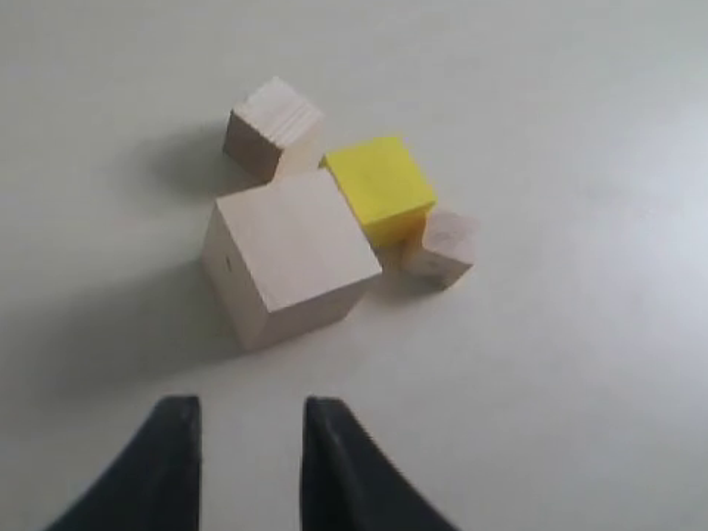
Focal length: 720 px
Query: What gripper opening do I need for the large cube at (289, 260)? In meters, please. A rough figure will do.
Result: 0.10m
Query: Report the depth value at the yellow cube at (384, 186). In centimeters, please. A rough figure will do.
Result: 49cm
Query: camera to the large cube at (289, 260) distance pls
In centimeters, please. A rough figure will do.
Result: 43cm
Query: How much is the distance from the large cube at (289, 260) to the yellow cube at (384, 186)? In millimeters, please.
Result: 103mm
